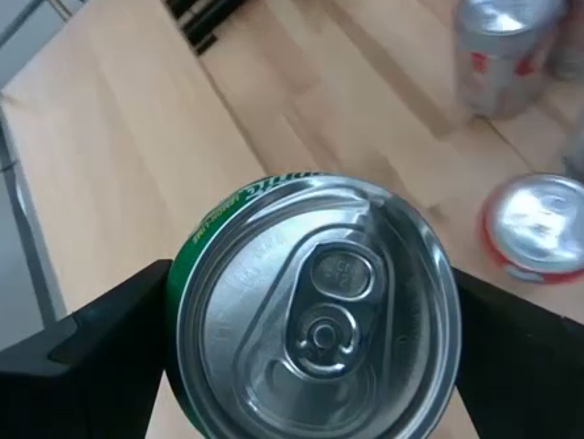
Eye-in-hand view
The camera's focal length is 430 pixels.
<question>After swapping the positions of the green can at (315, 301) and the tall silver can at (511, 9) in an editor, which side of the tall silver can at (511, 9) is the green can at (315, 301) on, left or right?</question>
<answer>right</answer>
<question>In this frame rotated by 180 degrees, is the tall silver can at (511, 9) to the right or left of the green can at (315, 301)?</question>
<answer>left</answer>
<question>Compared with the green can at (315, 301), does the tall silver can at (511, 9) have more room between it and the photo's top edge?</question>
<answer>no</answer>
